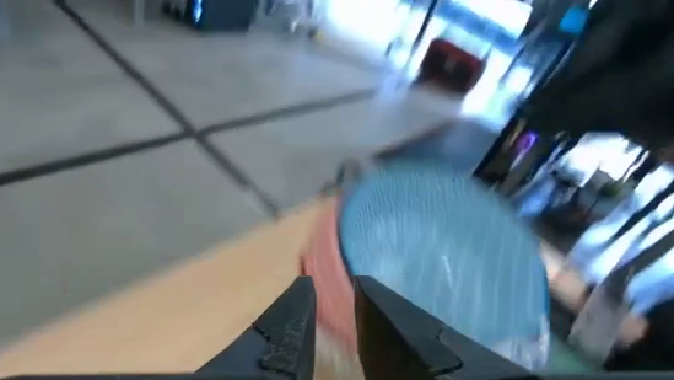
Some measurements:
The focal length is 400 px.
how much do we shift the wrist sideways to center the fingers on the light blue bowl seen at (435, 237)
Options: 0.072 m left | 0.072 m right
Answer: 0.072 m right
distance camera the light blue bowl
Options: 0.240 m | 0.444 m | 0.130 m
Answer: 0.240 m
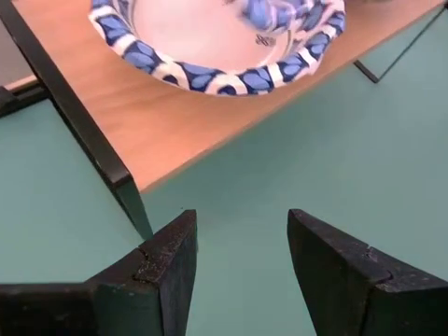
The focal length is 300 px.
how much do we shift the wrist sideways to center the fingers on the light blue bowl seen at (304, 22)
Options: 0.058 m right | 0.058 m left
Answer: 0.058 m right
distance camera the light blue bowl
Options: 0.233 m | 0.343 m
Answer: 0.233 m
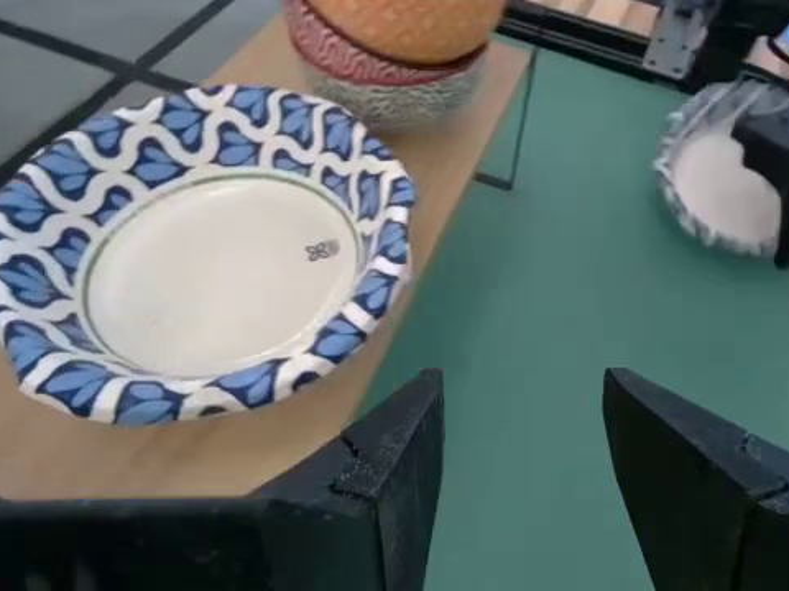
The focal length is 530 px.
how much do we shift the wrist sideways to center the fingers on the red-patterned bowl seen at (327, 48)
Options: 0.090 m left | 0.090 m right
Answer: 0.090 m left
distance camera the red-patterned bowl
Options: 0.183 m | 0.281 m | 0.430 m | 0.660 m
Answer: 0.281 m
